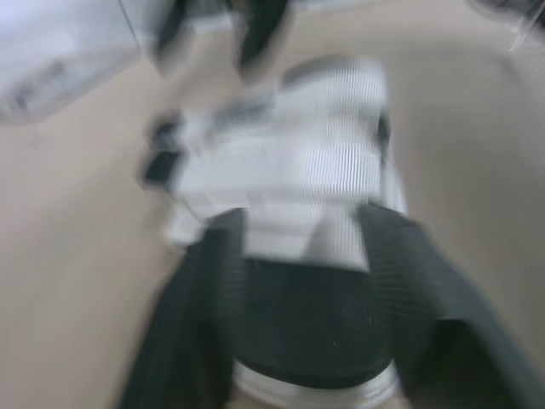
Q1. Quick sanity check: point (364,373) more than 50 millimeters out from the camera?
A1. yes

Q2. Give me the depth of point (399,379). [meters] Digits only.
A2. 0.071

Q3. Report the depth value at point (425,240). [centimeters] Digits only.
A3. 7.2

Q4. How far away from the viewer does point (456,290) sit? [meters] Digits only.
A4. 0.062

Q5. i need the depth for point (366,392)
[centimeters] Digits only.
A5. 10.5

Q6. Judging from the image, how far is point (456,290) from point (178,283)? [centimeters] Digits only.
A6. 5.4

